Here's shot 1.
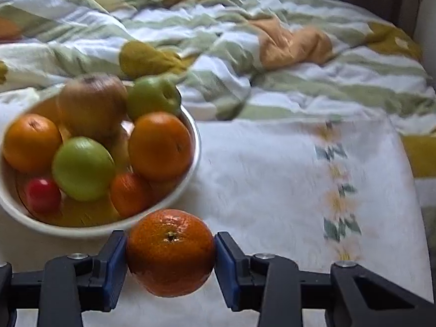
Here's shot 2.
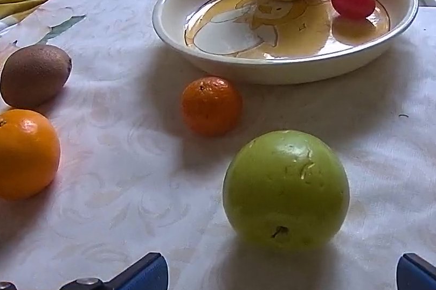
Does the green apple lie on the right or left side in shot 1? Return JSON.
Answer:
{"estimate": "left"}
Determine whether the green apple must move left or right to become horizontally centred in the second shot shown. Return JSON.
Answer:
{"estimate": "left"}
